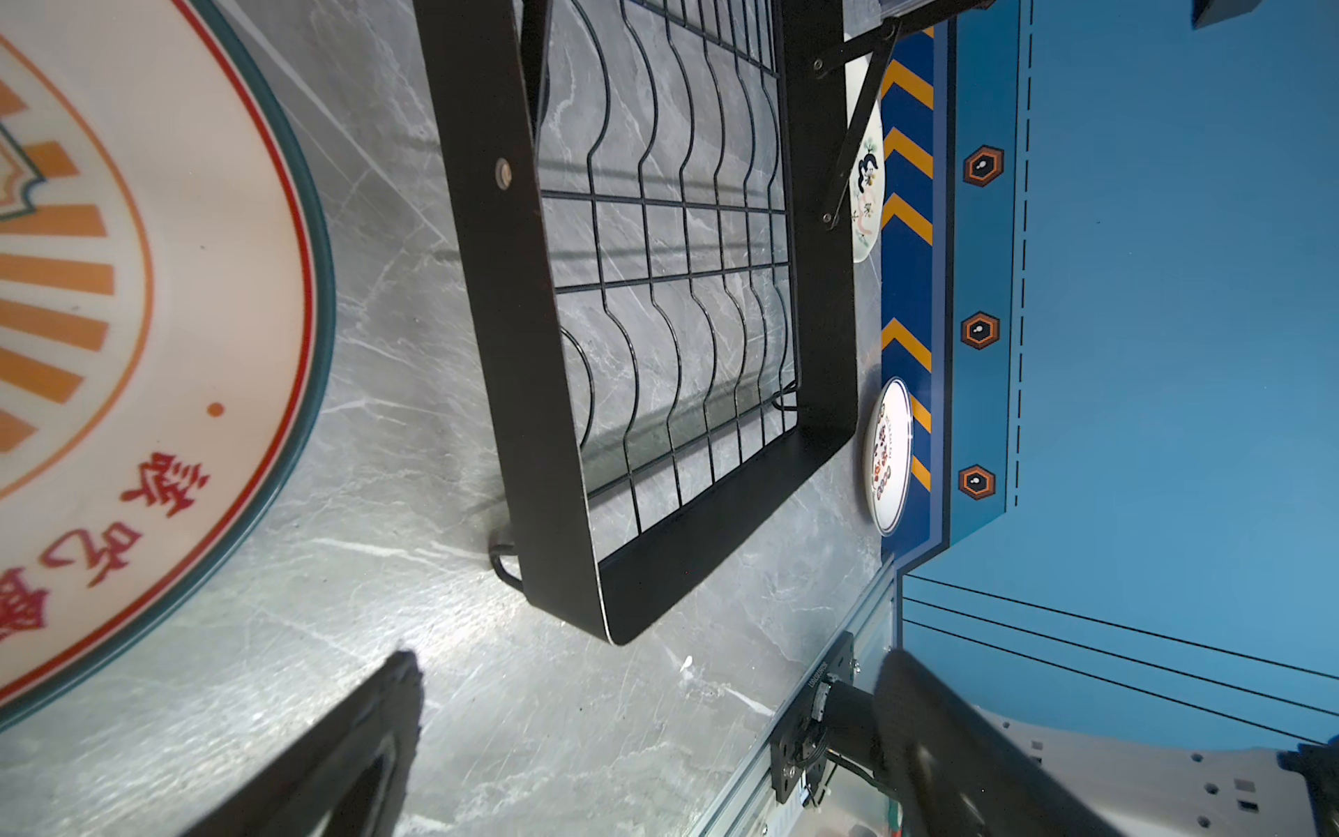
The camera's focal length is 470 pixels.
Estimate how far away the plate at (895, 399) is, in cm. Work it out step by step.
Real size ≈ 19.6 cm
Opposite edges: (884, 533), (891, 379)
Apparent size = √((891 − 884)² + (533 − 379)²) = 154 px
Depth = focal length × real size / apparent size = 470 × 19.6 / 154 = 59.8 cm
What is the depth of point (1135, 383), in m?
0.542
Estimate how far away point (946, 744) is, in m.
0.075
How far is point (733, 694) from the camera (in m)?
0.381
